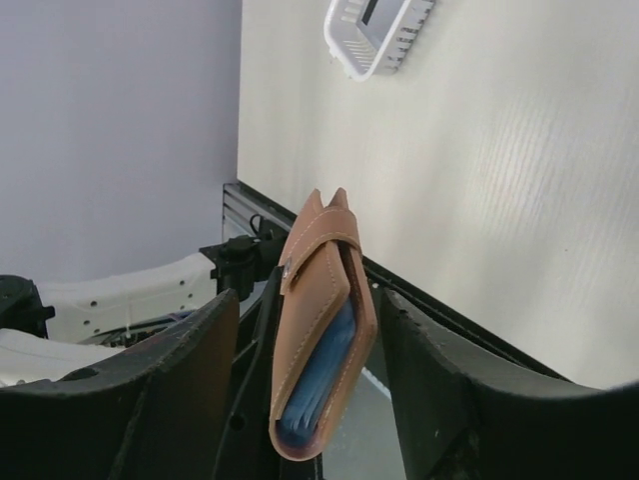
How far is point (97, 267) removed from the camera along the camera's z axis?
775 millimetres

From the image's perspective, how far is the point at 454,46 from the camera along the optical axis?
34.3 centimetres

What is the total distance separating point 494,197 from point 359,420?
1.164ft

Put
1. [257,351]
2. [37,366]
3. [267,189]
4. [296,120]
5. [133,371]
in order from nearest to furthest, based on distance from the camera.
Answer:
[133,371] → [257,351] → [37,366] → [296,120] → [267,189]

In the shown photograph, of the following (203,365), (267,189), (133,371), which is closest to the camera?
(133,371)

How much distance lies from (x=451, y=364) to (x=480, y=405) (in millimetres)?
19

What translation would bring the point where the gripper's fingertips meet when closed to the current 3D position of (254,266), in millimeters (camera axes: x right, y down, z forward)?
(-91, 13, 418)

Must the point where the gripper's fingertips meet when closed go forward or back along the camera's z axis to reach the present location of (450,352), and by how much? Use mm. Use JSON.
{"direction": "back", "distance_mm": 62}

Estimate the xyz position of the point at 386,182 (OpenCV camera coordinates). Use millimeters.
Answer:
(75, -68, 436)

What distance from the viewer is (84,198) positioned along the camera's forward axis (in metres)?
0.719

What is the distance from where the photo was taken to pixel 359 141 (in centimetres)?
46.5

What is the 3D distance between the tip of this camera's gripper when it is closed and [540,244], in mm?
233

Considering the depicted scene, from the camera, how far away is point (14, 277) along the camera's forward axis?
401 millimetres

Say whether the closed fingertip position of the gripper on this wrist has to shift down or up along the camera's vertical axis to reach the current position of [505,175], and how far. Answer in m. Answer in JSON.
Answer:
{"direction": "up", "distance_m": 0.076}

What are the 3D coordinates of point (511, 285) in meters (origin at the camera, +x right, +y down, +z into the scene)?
(0.161, 0.035, 0.326)

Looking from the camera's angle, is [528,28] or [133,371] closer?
[133,371]

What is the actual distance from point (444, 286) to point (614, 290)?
0.146 meters

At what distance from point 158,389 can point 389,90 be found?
0.407 m

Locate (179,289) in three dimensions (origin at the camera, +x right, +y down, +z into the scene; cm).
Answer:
(-17.7, 5.8, 49.4)

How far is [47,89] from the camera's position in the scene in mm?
634

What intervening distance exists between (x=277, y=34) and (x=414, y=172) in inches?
13.93

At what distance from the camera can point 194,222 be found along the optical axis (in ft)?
2.803

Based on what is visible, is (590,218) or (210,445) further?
(590,218)

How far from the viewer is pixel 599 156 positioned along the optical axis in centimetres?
26.1

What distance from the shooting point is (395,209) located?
429mm

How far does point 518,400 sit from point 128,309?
480mm

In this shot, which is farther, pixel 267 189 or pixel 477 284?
pixel 267 189
